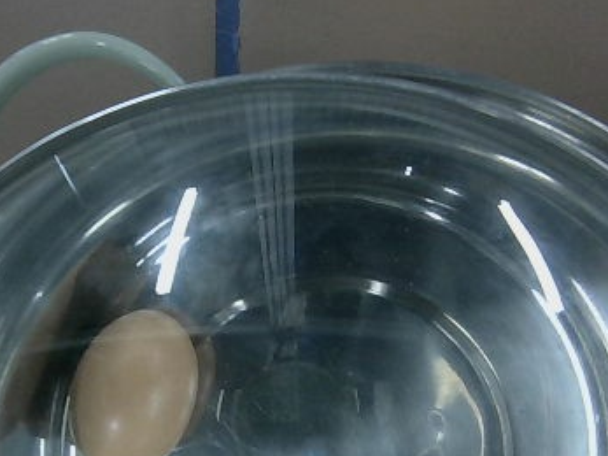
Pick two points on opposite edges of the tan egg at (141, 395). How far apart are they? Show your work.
True size ≈ 4.1 cm
Edge pixels: (73, 384), (192, 404)
Size in the image = √((192 - 73)² + (404 - 384)²) = 121 px
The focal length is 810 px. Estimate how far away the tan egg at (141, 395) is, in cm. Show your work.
Distance from the camera = focal length × true size / size in the image = 810 × 4.1 / 121 = 27.4 cm
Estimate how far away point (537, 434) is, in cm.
26.9
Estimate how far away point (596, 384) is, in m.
0.247
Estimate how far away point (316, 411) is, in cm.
29.1
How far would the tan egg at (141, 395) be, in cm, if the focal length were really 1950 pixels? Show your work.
Distance from the camera = focal length × true size / size in the image = 1950 × 4.1 / 121 = 66.1 cm
